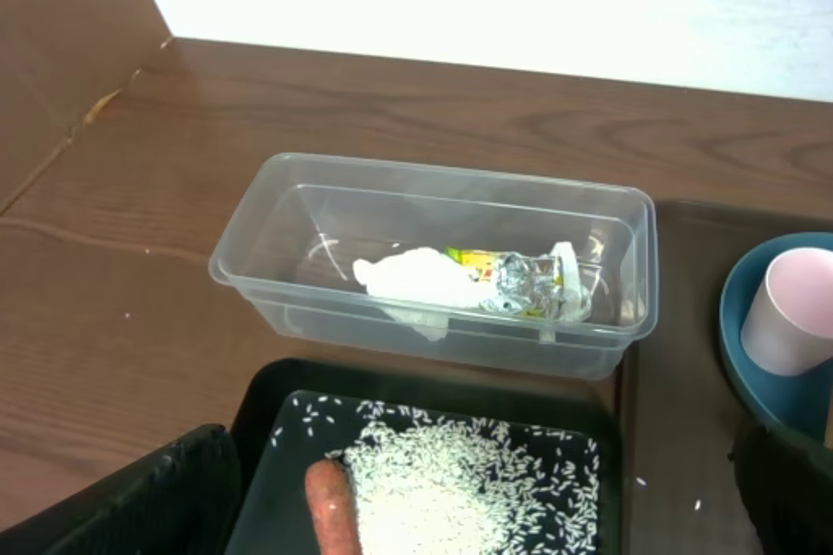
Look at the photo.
Q1. Left or right of the claw is the pink cup located at (815,310)? Reply in plain English.
A1. Relative to the gripper, the pink cup located at (815,310) is on the right.

Q2. Can you tell me the distance from the gripper's fingers to the brown serving tray located at (682,414)? Reply in plain English.
A2. The straight-line distance between the gripper tips and the brown serving tray located at (682,414) is 13.9 inches.

Q3. Along the viewing direction, how far away is the pink cup located at (815,310)? Reply in plain English.
A3. The range from the camera to the pink cup located at (815,310) is 14.3 inches.

